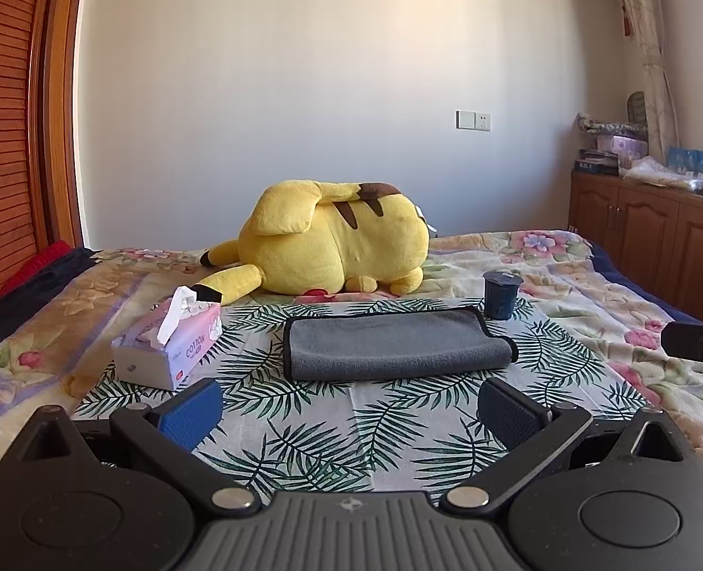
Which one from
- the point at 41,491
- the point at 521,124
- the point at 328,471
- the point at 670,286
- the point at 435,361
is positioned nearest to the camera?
the point at 41,491

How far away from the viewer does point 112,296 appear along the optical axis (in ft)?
2.16

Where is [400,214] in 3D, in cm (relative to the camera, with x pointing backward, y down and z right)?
(-76.8, -13.9, 9.7)

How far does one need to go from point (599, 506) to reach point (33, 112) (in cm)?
105.0

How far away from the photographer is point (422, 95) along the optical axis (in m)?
1.61

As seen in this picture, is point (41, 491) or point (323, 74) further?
point (323, 74)

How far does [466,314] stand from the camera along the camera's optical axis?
59.7cm

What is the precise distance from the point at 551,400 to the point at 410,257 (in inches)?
16.97

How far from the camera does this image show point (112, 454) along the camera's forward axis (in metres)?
0.08

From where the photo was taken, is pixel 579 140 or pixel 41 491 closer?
pixel 41 491

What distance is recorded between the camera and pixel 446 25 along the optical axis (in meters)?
1.50

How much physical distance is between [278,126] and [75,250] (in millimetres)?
1069

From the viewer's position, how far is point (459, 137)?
66.31 inches

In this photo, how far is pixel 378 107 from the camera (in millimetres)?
1618

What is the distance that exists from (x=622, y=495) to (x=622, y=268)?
1791 millimetres

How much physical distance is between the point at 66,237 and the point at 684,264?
2551mm

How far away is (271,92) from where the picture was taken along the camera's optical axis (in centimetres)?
155.5

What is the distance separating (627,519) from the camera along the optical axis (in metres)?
0.04

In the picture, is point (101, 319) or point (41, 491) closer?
point (41, 491)

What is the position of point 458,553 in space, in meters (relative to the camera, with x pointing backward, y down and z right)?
(-0.046, 0.039, 0.015)

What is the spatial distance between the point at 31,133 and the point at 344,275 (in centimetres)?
79.4

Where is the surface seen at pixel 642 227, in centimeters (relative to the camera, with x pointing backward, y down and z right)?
(-129.2, -23.9, 118.4)

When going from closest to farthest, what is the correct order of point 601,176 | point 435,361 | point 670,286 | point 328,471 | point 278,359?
point 328,471 < point 435,361 < point 278,359 < point 670,286 < point 601,176
